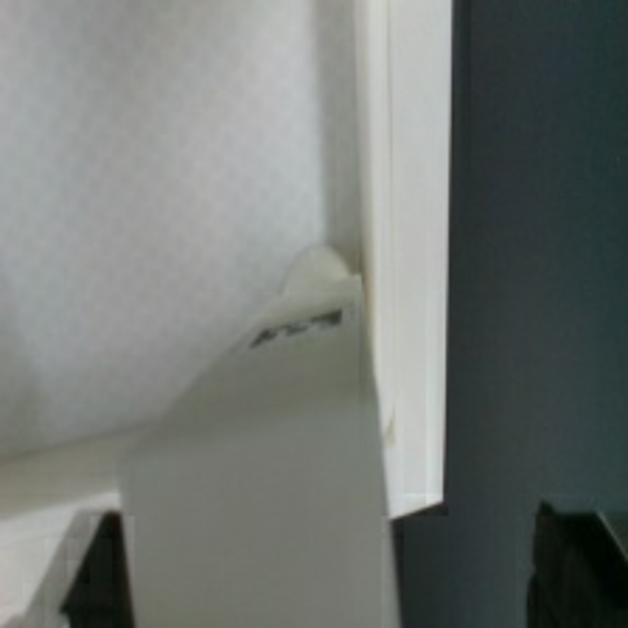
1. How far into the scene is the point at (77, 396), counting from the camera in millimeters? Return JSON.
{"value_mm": 185}
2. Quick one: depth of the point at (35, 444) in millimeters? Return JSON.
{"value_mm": 187}
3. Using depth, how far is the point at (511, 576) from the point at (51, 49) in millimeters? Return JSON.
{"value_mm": 255}
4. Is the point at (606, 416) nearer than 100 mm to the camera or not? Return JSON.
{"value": false}
